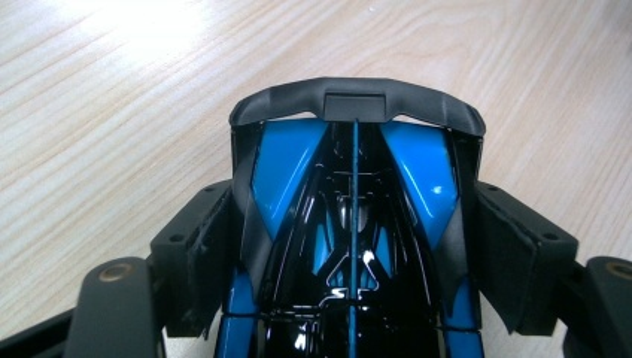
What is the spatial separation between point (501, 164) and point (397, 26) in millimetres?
78

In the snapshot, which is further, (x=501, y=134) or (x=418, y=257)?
(x=501, y=134)

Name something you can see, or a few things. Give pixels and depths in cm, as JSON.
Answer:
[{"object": "toy car", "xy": [351, 246], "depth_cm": 7.5}]

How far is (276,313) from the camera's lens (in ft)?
0.23

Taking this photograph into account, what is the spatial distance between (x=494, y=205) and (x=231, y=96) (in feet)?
0.34

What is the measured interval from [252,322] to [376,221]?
36 millimetres

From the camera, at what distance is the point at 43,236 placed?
0.350 ft

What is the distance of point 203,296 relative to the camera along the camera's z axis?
6.8 centimetres

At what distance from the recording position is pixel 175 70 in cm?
13.5

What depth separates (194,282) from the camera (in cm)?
6.4

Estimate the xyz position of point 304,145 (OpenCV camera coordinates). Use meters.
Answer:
(-0.003, -0.008, 0.079)

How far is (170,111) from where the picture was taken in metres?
0.13

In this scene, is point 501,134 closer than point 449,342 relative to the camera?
No

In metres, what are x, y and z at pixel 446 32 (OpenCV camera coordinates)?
(0.060, -0.068, 0.149)

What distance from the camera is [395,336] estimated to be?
0.226 ft

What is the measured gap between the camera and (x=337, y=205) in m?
0.08

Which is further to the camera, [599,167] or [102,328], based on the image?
[599,167]

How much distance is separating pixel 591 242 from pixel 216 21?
173 millimetres
